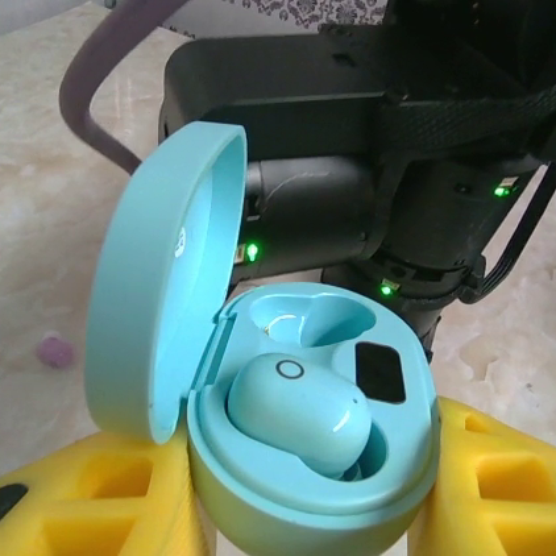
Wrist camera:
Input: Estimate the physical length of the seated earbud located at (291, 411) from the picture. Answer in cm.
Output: 2.0 cm
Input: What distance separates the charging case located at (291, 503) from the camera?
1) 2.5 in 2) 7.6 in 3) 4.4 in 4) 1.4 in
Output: 1)
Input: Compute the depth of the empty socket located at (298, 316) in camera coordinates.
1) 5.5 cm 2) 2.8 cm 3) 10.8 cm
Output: 3)
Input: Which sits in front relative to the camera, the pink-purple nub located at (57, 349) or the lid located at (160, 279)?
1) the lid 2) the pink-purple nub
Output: 1)
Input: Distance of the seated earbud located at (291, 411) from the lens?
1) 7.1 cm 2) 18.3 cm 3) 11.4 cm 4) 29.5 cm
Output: 1)
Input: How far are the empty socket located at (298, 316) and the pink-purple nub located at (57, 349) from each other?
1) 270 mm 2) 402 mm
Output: 1)
